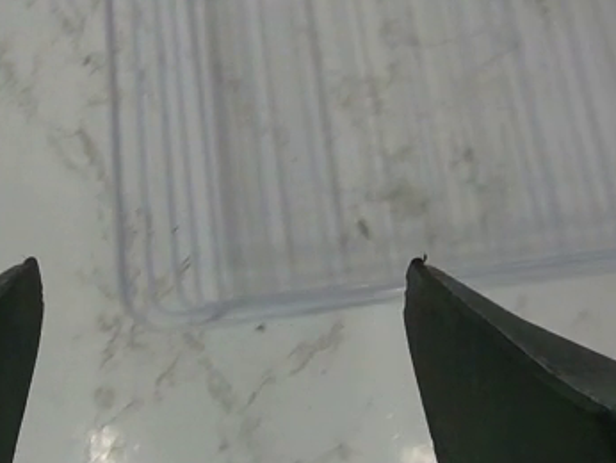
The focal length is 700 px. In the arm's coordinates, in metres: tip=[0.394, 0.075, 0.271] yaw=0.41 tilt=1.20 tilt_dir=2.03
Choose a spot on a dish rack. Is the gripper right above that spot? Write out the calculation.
Dish rack: pixel (362, 84)
Spot straight below the gripper: (288, 367)
Gap right in the image ≈ 0.050 m
Gap up in the image ≈ 0.163 m
Image right, in the arm's axes = (cos(yaw), sin(yaw)) = (cos(0.41), sin(0.41)) = (0.917, 0.399)
Image up, in the arm's axes = (-sin(yaw), cos(yaw)) = (-0.399, 0.917)
Move = gap right × image right + gap up × image up = 0.050 × (0.917, 0.399) + 0.163 × (-0.399, 0.917) = (-0.019, 0.169) m
Target = tip + move = (0.394, 0.075) + (-0.019, 0.169) = (0.375, 0.244) m
Distance to move = √((-0.019)² + 0.169²) = 0.170 m
Lined up (within 0.02 m)? 0.170 ≥ 0.02, so no
